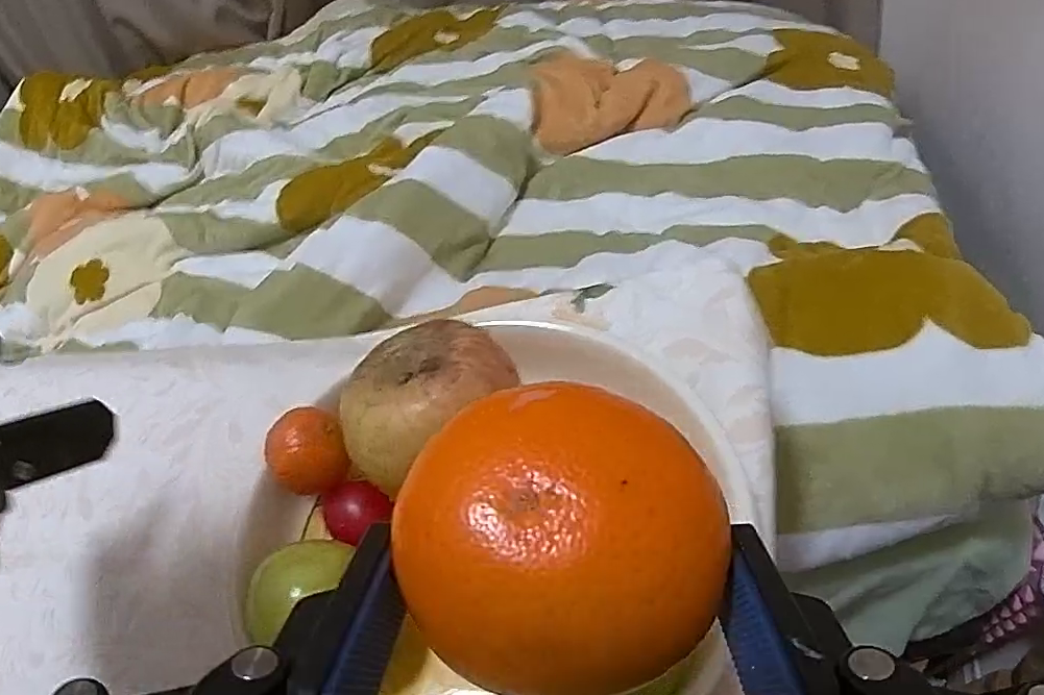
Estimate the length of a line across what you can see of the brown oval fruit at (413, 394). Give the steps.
Physical size ≈ 6.7 cm
Edge pixels: (348, 452), (485, 331)
Size in the image = √((485 − 348)² + (452 − 331)²) = 183 px
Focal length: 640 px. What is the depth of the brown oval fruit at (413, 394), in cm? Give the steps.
Distance = focal length × physical size ÷ size in the image = 640 × 6.7 ÷ 183 = 23.4 cm
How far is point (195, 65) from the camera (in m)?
1.09
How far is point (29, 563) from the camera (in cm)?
26.2
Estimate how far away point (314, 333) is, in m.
0.53
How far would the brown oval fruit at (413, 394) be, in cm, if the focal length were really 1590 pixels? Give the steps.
Distance = focal length × physical size ÷ size in the image = 1590 × 6.7 ÷ 183 = 58.2 cm
